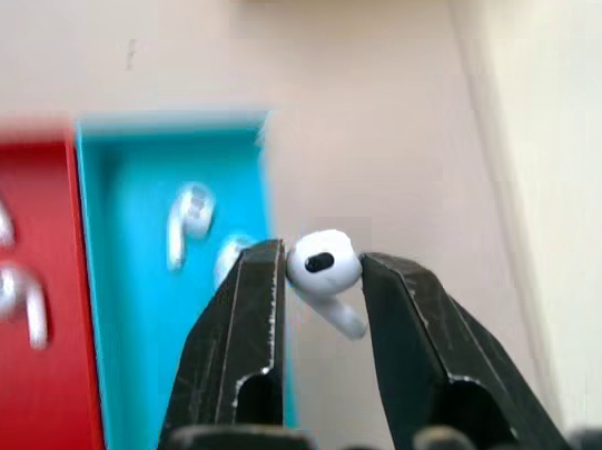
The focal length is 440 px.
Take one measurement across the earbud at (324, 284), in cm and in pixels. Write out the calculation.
Real size ≈ 2.2 cm
Endpoints: (320, 231), (328, 321)
Size in pixels = √((328 − 320)² + (321 − 231)²) = 90 px
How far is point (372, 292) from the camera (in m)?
0.093
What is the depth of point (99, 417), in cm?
14.7
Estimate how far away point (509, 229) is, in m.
0.219
